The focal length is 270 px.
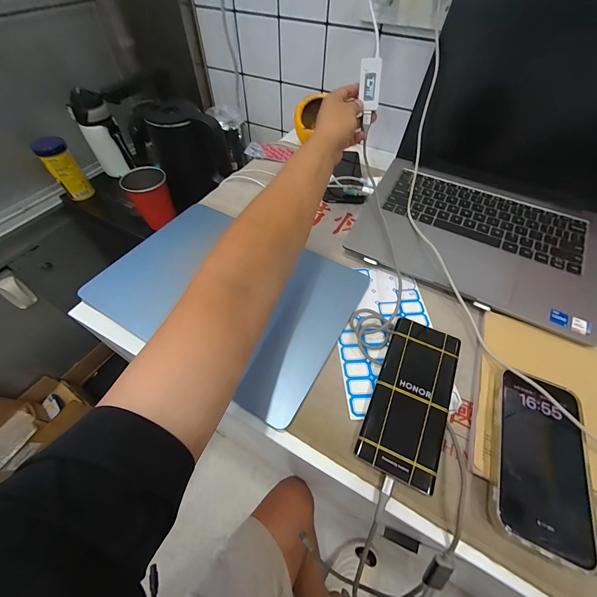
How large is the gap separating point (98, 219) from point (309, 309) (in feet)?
2.415

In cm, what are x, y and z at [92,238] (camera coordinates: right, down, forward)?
(-59.3, -17.4, 78.5)

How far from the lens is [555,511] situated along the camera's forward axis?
219 millimetres

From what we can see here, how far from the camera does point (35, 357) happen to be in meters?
0.810

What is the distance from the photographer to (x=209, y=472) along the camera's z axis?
36.35 inches

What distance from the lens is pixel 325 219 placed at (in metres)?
0.450

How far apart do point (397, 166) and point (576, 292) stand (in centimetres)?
30.4

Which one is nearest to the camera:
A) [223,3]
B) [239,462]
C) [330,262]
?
[330,262]

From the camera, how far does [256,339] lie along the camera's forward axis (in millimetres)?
226

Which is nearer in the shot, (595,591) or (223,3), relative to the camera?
(595,591)

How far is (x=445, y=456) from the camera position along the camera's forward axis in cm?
25.6

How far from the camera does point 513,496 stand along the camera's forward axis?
224 millimetres

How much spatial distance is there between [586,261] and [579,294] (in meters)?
0.057

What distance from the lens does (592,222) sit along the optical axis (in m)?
0.385

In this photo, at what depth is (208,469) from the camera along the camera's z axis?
927 mm

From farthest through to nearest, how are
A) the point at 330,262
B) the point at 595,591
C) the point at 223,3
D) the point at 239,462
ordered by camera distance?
1. the point at 239,462
2. the point at 223,3
3. the point at 330,262
4. the point at 595,591

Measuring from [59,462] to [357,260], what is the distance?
0.359 meters

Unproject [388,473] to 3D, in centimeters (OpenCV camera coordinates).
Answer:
(8.0, 15.6, 24.3)

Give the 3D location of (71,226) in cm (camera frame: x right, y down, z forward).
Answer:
(-61.0, -19.2, 73.4)

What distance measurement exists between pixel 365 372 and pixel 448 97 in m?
0.624

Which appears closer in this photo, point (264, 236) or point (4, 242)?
point (264, 236)

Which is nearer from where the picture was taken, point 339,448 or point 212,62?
point 339,448

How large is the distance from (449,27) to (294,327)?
64.2 centimetres
